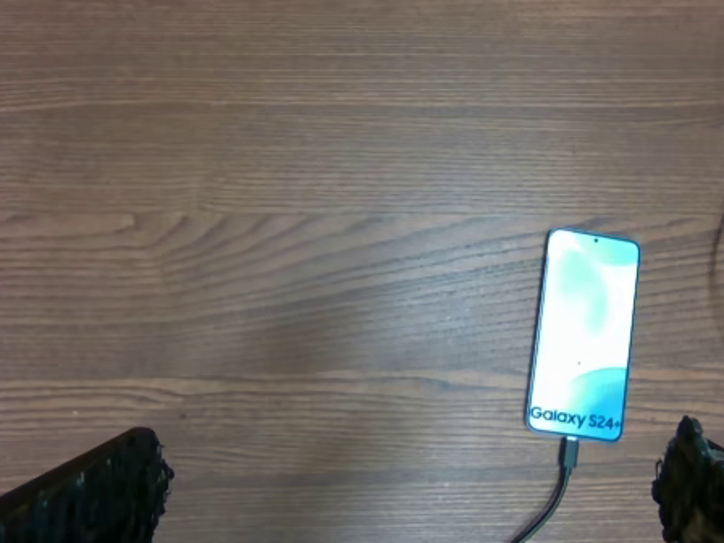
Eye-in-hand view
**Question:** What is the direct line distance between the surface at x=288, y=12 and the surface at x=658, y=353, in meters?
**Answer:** 0.406 meters

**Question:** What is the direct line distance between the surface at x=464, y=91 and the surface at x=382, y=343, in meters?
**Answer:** 0.215 meters

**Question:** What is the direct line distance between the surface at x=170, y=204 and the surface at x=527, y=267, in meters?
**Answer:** 0.279 meters

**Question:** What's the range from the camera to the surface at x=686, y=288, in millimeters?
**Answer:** 399 millimeters

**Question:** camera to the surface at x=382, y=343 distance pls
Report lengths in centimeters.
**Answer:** 39.9 centimeters

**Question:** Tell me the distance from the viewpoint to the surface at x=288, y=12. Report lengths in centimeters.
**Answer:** 43.6 centimeters

